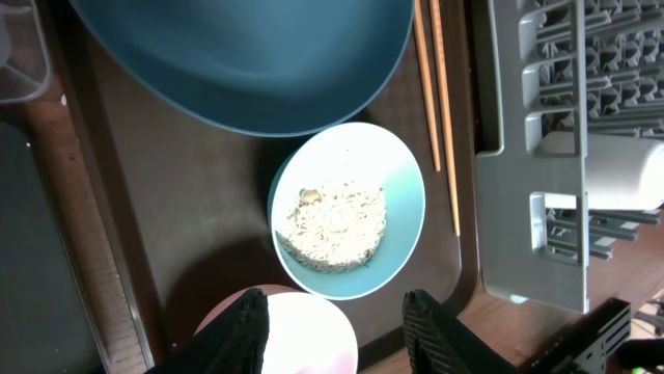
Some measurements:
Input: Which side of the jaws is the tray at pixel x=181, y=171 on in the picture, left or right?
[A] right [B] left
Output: B
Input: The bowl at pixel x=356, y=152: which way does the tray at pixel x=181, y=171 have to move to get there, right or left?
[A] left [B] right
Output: B
